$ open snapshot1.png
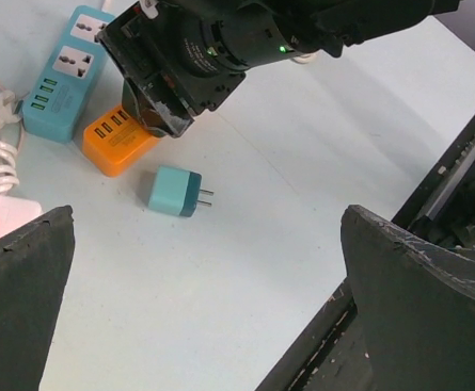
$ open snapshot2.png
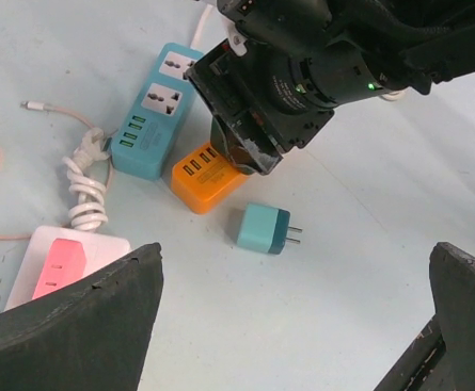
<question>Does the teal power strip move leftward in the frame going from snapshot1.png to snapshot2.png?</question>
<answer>No</answer>
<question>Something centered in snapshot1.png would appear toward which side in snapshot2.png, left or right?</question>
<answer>Right</answer>
